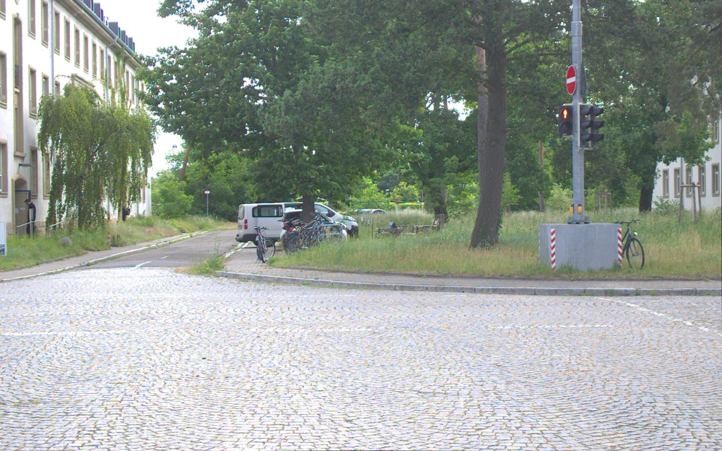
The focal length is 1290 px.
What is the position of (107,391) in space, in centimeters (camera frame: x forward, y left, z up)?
(1072, 209, -141)

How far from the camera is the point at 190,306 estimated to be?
19910 mm

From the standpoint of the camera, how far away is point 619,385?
11072mm

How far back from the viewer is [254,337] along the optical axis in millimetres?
15131

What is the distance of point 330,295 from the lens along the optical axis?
22.6 m

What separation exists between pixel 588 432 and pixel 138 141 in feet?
156

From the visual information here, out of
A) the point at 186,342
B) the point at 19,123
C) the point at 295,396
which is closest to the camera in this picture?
the point at 295,396

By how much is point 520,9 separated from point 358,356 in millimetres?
17733

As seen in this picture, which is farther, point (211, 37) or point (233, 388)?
point (211, 37)

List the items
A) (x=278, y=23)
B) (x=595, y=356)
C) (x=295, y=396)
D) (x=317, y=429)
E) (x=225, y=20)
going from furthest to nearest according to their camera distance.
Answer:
(x=278, y=23) → (x=225, y=20) → (x=595, y=356) → (x=295, y=396) → (x=317, y=429)

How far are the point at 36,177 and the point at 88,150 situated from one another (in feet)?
14.4

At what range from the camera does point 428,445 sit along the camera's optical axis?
27.0 feet

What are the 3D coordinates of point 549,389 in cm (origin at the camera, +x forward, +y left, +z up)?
(1085, -161, -141)

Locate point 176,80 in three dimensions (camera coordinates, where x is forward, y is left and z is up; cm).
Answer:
(4573, 647, 495)

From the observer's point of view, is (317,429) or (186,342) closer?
(317,429)

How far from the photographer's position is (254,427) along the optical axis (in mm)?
8961

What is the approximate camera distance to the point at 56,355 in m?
13.6

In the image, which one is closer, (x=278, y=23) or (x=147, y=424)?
(x=147, y=424)

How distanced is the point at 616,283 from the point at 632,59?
11.1 m

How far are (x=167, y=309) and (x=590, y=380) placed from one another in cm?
908

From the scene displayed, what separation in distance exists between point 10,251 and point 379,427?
94.8ft

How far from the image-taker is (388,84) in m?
29.5

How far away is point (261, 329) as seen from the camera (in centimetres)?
1611
